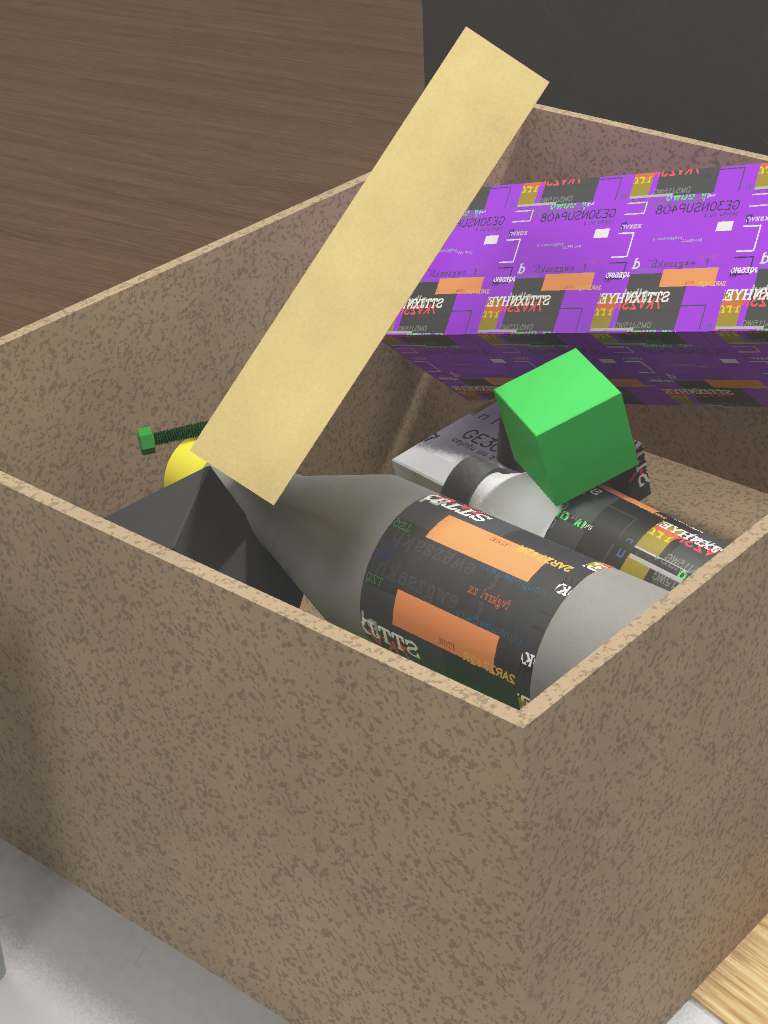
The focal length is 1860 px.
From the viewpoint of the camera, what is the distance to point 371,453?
2.931 ft

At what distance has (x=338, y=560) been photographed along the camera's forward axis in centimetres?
66.2

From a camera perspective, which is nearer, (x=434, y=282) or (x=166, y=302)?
(x=166, y=302)

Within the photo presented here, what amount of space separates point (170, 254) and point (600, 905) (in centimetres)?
258.9

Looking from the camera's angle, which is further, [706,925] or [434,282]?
[434,282]

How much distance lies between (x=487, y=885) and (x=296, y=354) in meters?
0.180

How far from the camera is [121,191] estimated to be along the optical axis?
3.306 metres

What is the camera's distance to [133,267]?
3010mm

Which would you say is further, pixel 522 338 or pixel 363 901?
pixel 522 338

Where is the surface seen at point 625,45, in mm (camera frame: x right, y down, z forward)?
(156, -301, 1201)

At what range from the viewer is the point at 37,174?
3398 mm

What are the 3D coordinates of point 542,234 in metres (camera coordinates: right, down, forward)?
(0.066, -0.116, 0.779)

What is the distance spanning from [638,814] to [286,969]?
0.452ft

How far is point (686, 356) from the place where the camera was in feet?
2.404

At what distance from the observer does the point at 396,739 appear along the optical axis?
0.521 m

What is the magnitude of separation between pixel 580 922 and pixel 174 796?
0.482 ft

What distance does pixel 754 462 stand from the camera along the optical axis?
35.56 inches
